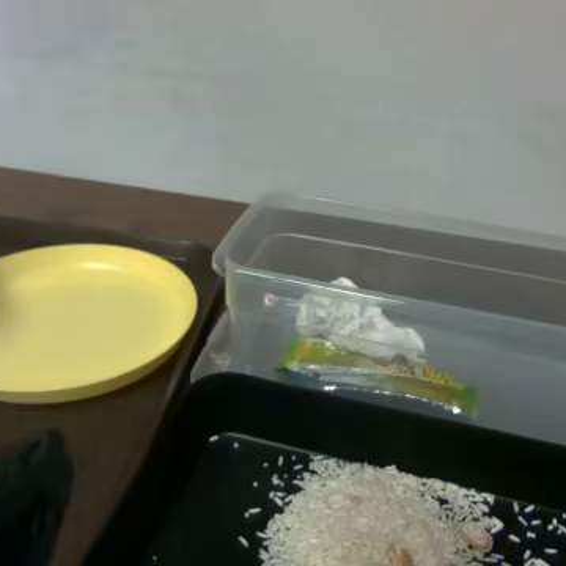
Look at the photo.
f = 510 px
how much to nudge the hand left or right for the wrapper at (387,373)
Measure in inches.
The lateral shift required before the jaws line up with the wrapper at (387,373) is 1.9 inches right.
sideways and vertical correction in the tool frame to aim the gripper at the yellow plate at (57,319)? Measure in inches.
To line the gripper up with the yellow plate at (57,319) in its own frame, it should move 7.5 inches left and 4.4 inches down.
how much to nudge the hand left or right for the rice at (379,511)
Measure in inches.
The lateral shift required before the jaws line up with the rice at (379,511) is 1.4 inches right.
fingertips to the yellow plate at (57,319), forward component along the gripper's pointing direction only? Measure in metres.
Along where the gripper points, the separation between its tips and the yellow plate at (57,319) is 0.259 metres.
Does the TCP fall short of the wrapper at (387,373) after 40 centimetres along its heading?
Nope
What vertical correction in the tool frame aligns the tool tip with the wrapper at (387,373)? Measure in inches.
The up/down offset of the wrapper at (387,373) from the tool axis, in the end effector's frame, is 4.9 inches down.
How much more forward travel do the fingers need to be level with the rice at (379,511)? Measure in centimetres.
The forward distance from the fingertips along the gripper's pointing direction to the rice at (379,511) is 12.5 centimetres.
